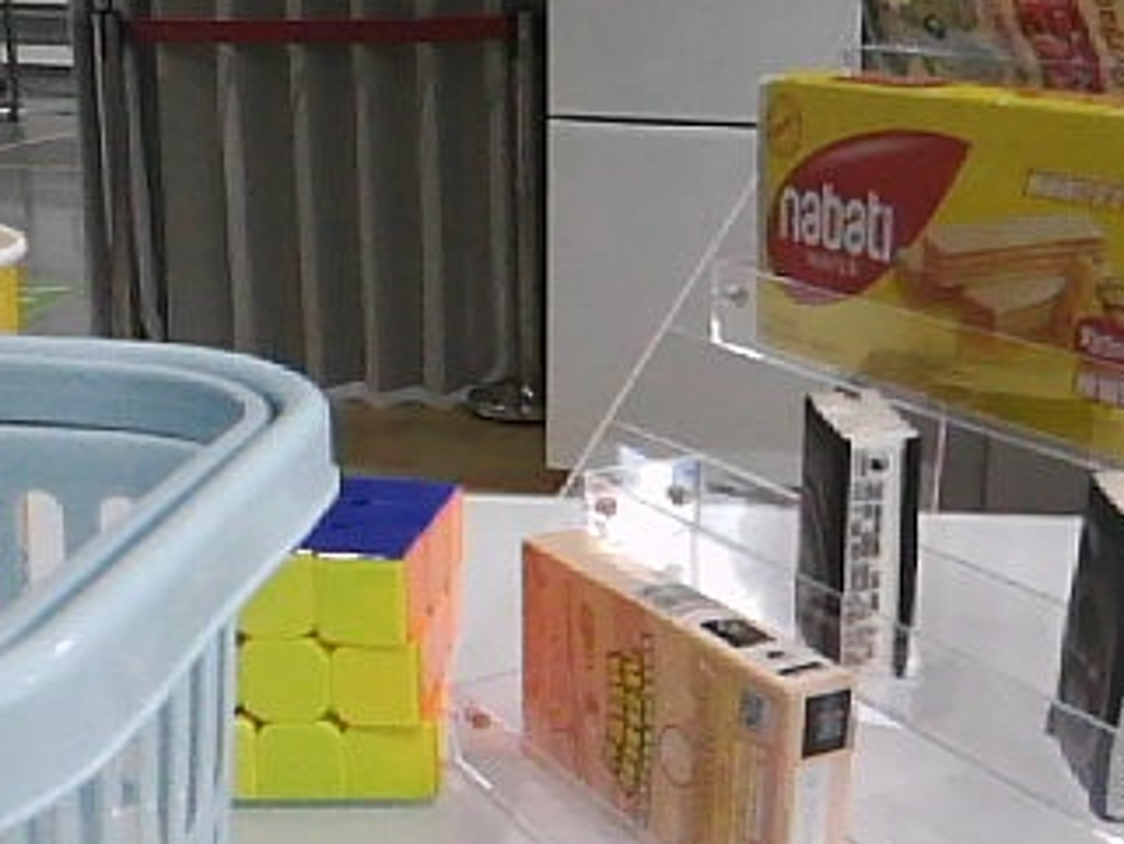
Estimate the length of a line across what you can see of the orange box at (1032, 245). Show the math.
Actual span ~ 9.0 cm
Opposite edges: (1016, 424), (1046, 96)
Span in pixels = sqrt((1046 - 1016)**2 + (424 - 96)**2) = 329 px
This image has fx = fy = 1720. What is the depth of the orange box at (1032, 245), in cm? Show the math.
Depth = focal length * actual span / span in pixels = 1720 * 9.0 / 329 = 47.1 cm
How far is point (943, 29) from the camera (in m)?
0.552
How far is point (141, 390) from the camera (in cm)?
38.1
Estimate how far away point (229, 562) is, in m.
0.287
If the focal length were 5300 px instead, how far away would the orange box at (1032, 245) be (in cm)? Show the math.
Depth = focal length * actual span / span in pixels = 5300 * 9.0 / 329 = 145.0 cm
